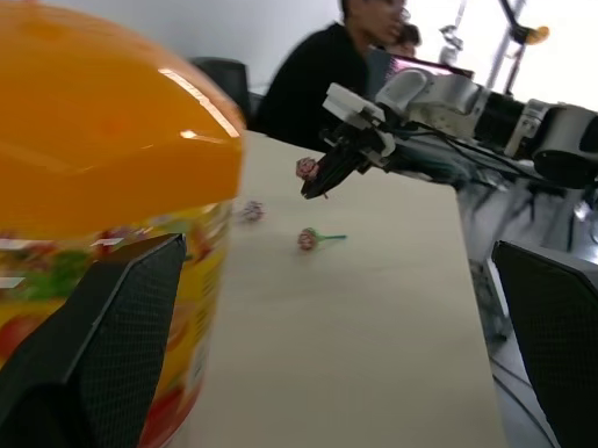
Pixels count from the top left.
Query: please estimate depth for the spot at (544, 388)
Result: It's about 81 mm away.
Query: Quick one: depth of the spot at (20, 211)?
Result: Roughly 102 mm.
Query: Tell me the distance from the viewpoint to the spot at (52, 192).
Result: It's 103 mm away.
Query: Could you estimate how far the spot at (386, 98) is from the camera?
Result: It's 501 mm away.
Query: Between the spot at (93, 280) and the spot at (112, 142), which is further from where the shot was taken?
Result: The spot at (112, 142) is further.
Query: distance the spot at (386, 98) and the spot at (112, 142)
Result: ~432 mm
